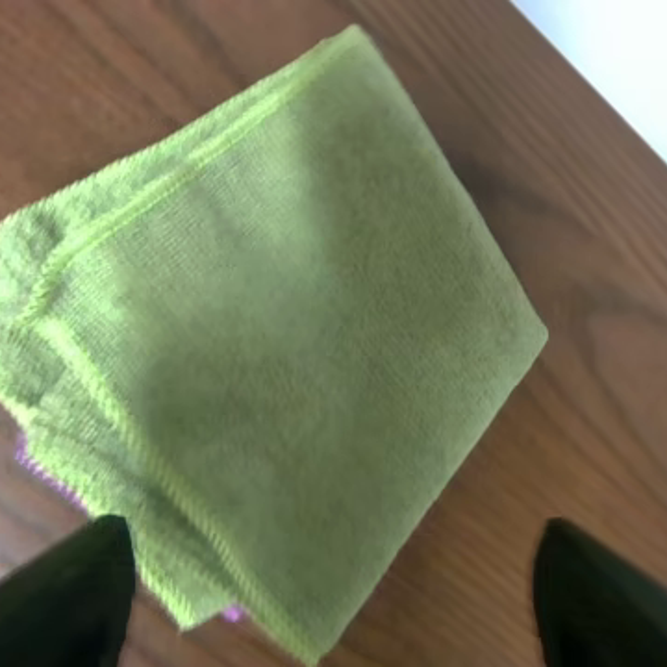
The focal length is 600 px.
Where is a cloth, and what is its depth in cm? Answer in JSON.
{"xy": [260, 334], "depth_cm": 16.6}
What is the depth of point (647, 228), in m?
0.301
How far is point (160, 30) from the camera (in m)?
0.220
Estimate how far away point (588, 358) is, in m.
0.281
